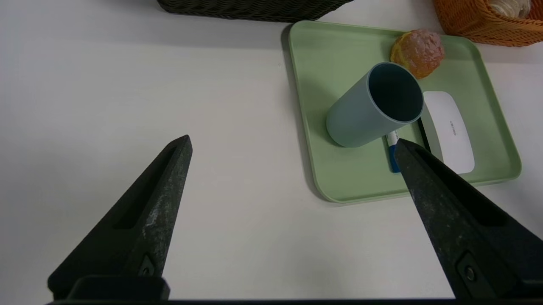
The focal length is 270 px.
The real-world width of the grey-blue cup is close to 7cm.
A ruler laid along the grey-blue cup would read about 11cm.
